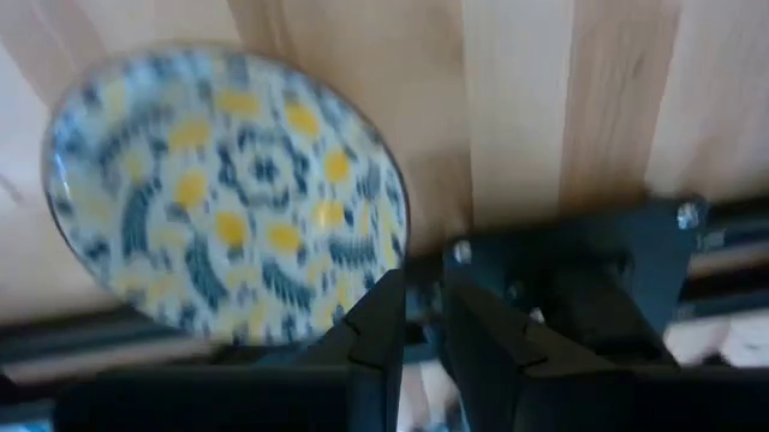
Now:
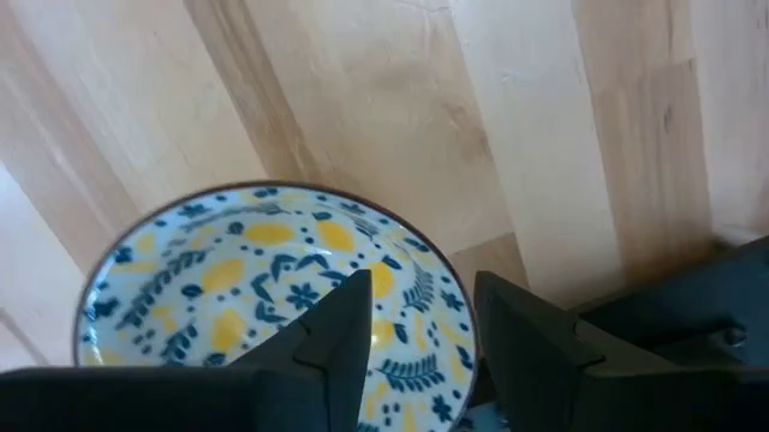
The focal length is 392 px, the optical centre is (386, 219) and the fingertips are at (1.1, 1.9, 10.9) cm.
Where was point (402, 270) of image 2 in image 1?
[359, 163]
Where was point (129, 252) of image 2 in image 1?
[97, 94]
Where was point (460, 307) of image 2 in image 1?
[399, 202]
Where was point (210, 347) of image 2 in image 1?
[173, 199]
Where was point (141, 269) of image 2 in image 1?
[108, 115]
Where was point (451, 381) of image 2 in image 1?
[381, 260]
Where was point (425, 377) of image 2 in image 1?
[363, 255]
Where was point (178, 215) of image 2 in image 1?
[147, 66]
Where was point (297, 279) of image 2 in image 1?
[260, 152]
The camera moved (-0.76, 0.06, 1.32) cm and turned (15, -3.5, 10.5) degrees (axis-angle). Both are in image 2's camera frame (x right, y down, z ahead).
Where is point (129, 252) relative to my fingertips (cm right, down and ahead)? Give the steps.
Match in image 1: (97, 94)
Lens distortion: small
Corrected for the turn = (97, 94) rotated by (-15, 3.5, -10.5) degrees = (133, 251)
Parallax in x = 133 - 129 = 4 px, too small to triangulate
Depth by eye ≈ 10.5 cm
Right of the camera = (x - centre x) * depth / focal length = (129 - 386) * 10.5 / 392 = -6.9 cm
Down from the camera = (y - centre y) * depth / focal length = (252 - 219) * 10.5 / 392 = 0.9 cm
Offset = (right, down, depth) - fingertips = (-6.9, 0.9, 10.5) - (1.1, 1.9, 10.9) = (-8.0, -1.0, -0.4) cm
Between the fingers? no
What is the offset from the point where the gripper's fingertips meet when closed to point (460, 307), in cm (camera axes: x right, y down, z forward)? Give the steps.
Match in image 1: (399, 202)
Lens distortion: small
Corrected for the turn = (399, 202) rotated by (-15, 3.5, -10.5) degrees = (430, 301)
Parallax in x = 430 - 460 = -30 px
Pixels from centre = 430 - 386 = 44 px
Depth = (focal length * move right - pixels from centre * move ahead) / parallax = (392 * (-0.76) - 44 * 1.32) / (-30) = (-297.92 - 58.08) / (-30) = -356 / (-30) = 11.9 cm
Right of the camera = (x - centre x) * depth / focal length = (460 - 386) * 11.9 / 392 = 2.2 cm
Down from the camera = (y - centre y) * depth / focal length = (307 - 219) * 11.9 / 392 = 2.7 cm
Offset = (right, down, depth) - fingertips = (2.2, 2.7, 11.9) - (1.1, 1.9, 10.9) = (1.1, 0.8, 1.0) cm
Between the fingers? maybe
